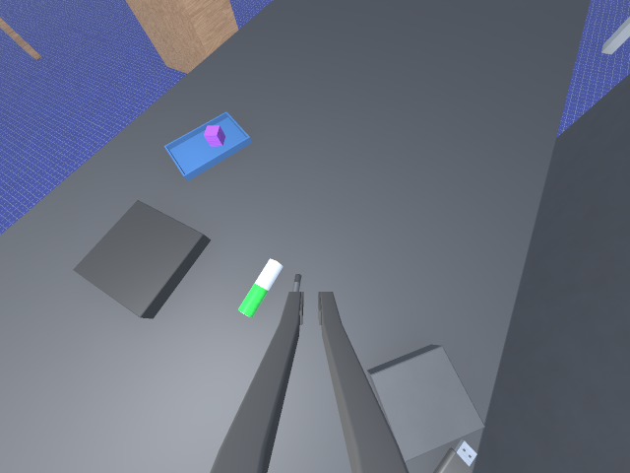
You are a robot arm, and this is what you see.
How far does the camera sit from pixel (283,172)? Reply in plain English.
Somewhere near 0.330 m.

What's the z-distance of pixel (70,220) from the camera? Reply in plain English.
Somewhere near 0.325 m.

In terms of distance to the camera, which is greater: the box at (424,401) or pixel (247,32)? Reply in plain English.
That's pixel (247,32).

How far does the battery at (260,288) lie from the point of view of this shot? Reply in plain English.
Roughly 0.246 m.

i need the depth for the USB stick at (457,459)
Reply in plain English.
It's about 0.186 m away.

does the tray at (200,151) exceed 0.2 m in distance from the camera
Yes.

How far off is the box at (424,401) from the tray at (200,151)? Reply in plain English.
My estimate is 0.422 m.

